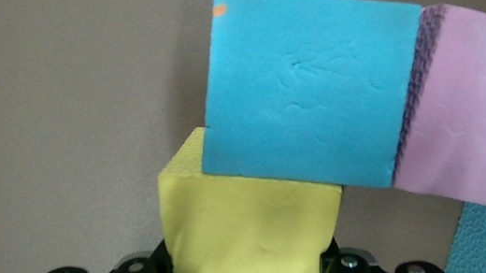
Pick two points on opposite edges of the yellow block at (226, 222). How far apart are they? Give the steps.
True span ≈ 5.4 cm
Opposite edges: (163, 222), (335, 222)
Span in pixels = 335 - 163 = 172 px
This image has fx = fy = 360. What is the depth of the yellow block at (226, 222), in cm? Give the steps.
Distance = focal length * true span / span in pixels = 360 * 5.4 / 172 = 11.3 cm
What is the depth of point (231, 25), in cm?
10.3
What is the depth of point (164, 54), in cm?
16.7
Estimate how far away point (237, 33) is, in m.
0.103
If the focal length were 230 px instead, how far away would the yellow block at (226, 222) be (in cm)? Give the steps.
Distance = focal length * true span / span in pixels = 230 * 5.4 / 172 = 7.2 cm
